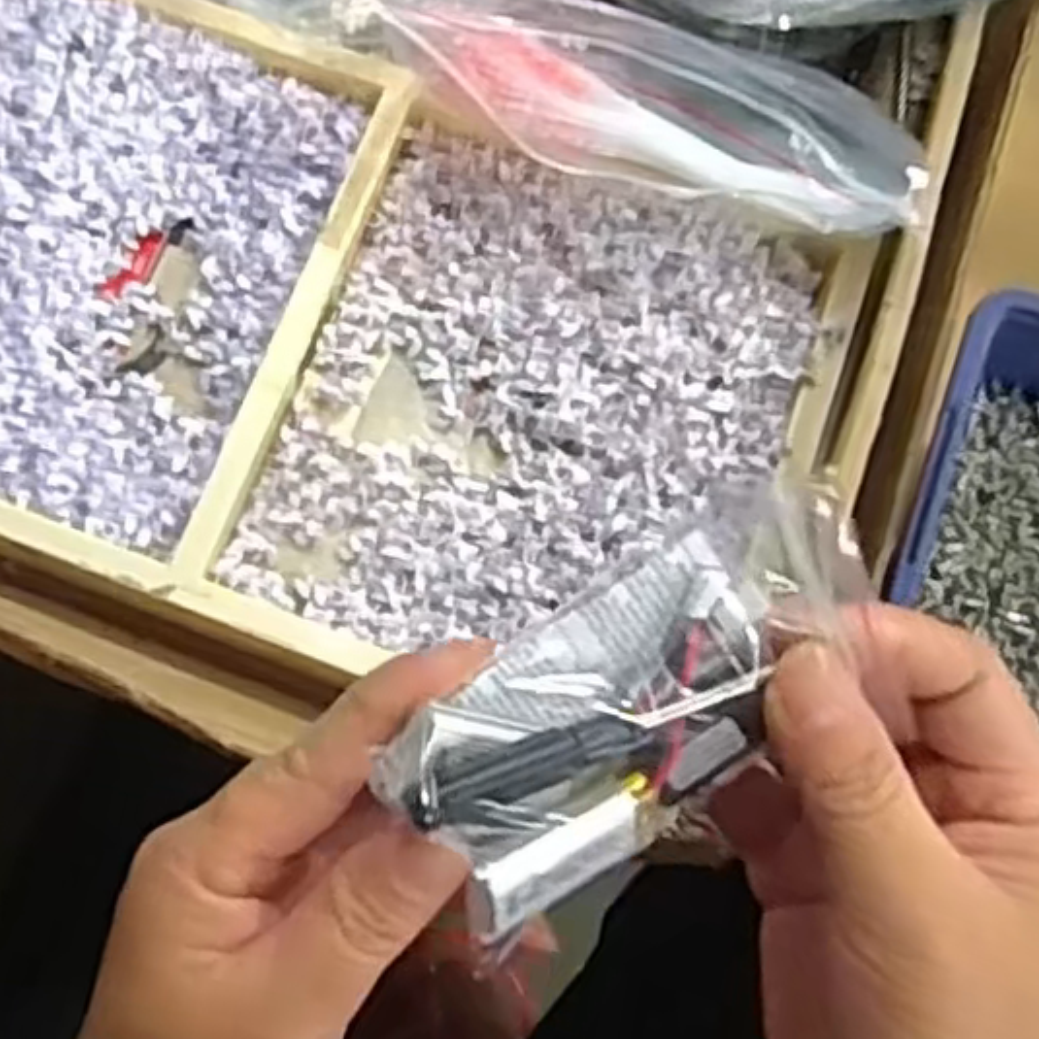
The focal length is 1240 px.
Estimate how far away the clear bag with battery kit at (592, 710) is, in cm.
23.8
